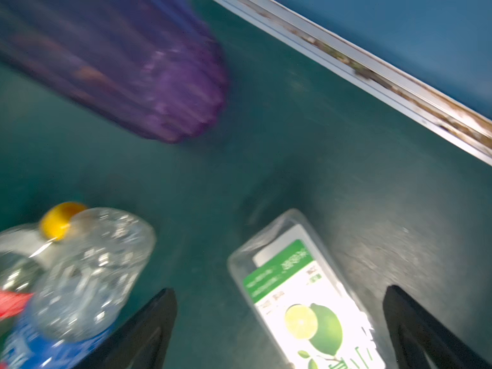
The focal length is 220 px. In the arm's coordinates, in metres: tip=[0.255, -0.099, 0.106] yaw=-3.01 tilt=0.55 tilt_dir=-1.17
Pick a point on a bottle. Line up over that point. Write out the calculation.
Bottle: pixel (66, 320)
Spot straight below the gripper: (284, 258)
Error right in the image ≈ -0.160 m
Error up in the image ≈ -0.044 m
Image right, in the arm's axes = (cos(yaw), sin(yaw)) = (cos(-3.01), sin(-3.01)) = (-0.991, -0.131)
Image up, in the arm's axes = (-sin(yaw), cos(yaw)) = (0.131, -0.991)
Move = error right × image right + error up × image up = -0.160 × (-0.991, -0.131) + (-0.044) × (0.131, -0.991) = (0.153, 0.065) m
Goal = tip + move = (0.255, -0.099) + (0.153, 0.065) = (0.408, -0.034) m
Distance to move = √(0.153² + 0.065²) = 0.166 m
Lined up to begin with (within 0.02 m)? 0.166 ≥ 0.02, so no
